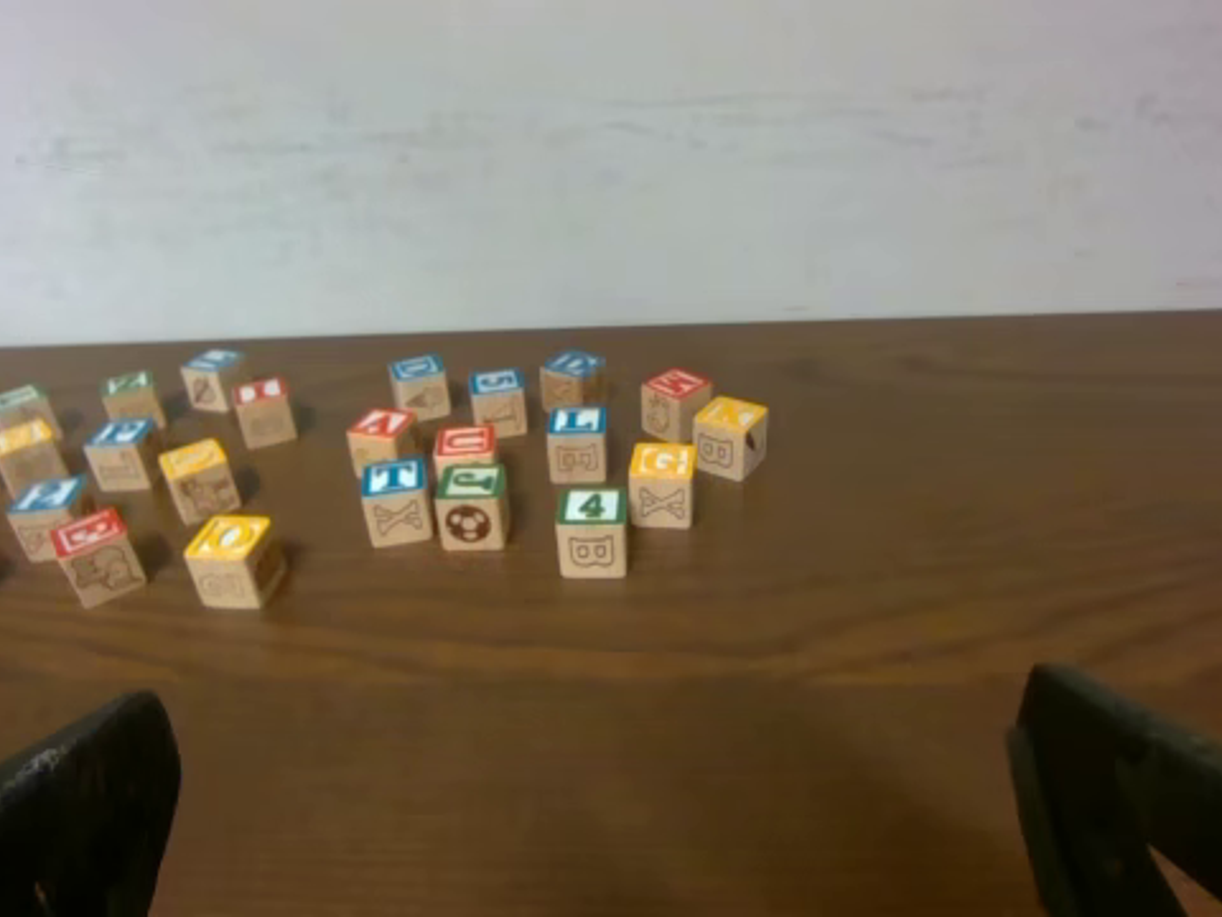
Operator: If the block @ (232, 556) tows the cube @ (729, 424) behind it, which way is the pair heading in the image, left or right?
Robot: Left
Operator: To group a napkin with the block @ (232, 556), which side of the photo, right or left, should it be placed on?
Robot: Left
